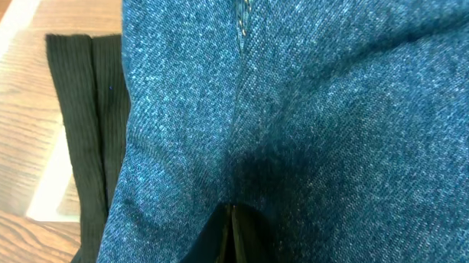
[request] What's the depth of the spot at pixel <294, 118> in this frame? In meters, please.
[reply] 0.127 meters
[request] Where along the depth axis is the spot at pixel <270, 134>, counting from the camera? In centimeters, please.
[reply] 12.7 centimeters
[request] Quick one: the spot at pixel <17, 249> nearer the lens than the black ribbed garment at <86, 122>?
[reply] No
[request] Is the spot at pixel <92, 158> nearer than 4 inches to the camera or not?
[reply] No
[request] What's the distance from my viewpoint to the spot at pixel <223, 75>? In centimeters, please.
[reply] 13.5 centimeters
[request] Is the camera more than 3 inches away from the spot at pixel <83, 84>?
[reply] Yes
